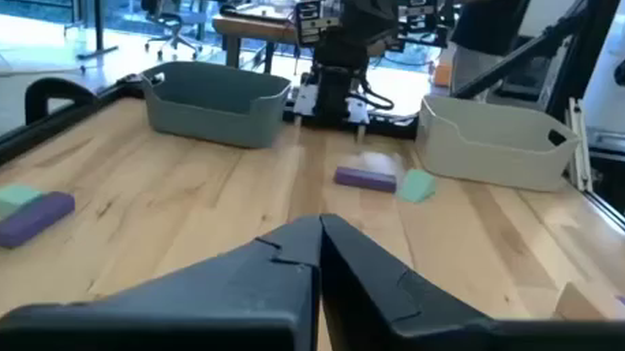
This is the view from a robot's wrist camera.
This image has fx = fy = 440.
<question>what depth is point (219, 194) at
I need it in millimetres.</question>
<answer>477</answer>
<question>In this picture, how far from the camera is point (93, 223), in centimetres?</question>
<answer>39.0</answer>
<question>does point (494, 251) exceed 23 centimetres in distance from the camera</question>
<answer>yes</answer>
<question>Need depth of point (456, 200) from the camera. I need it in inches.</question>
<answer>22.2</answer>
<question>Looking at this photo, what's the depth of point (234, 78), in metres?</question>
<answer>0.687</answer>
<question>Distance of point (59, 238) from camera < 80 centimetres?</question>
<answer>yes</answer>
